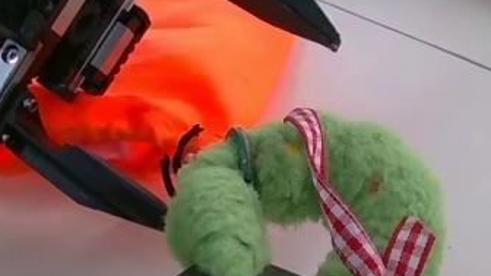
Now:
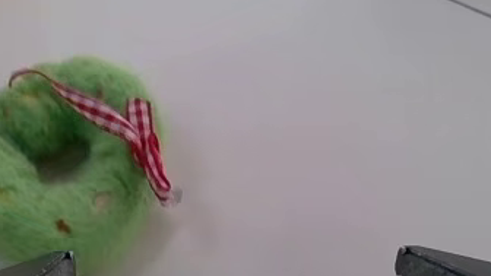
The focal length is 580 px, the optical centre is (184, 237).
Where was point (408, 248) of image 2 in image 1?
on the gripper
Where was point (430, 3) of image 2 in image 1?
out of view
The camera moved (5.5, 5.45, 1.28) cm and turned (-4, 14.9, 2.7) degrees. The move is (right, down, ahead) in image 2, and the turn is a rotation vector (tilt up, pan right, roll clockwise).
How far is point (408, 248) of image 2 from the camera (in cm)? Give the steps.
Match in image 1: it moves with the camera, so can't triangulate
Estimated depth ≈ 10.2 cm
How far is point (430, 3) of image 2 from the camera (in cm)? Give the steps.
Match in image 1: out of view, so can't triangulate
Estimated depth ≈ 25.9 cm
